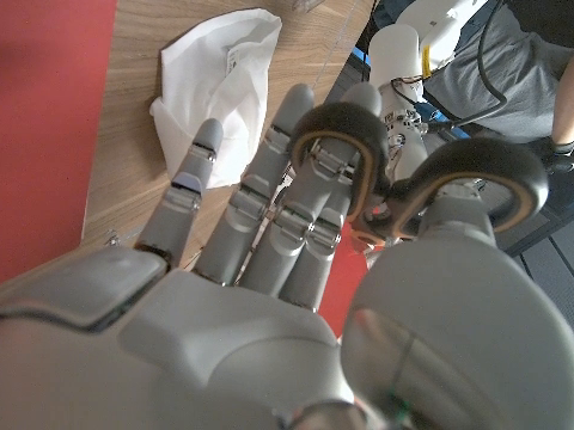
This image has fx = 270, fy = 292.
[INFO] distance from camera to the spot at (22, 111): 6.9 in
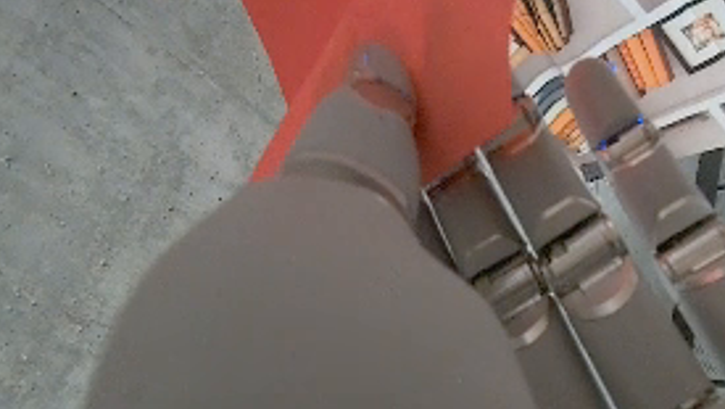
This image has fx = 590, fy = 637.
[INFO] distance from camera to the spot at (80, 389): 31.7 in
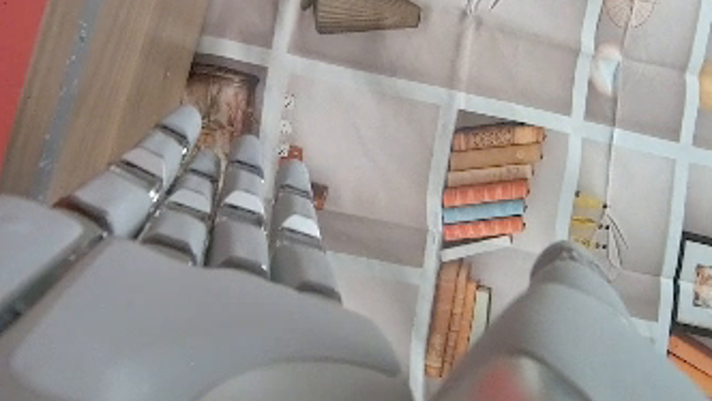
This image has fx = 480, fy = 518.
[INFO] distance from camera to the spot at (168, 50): 15.0 in
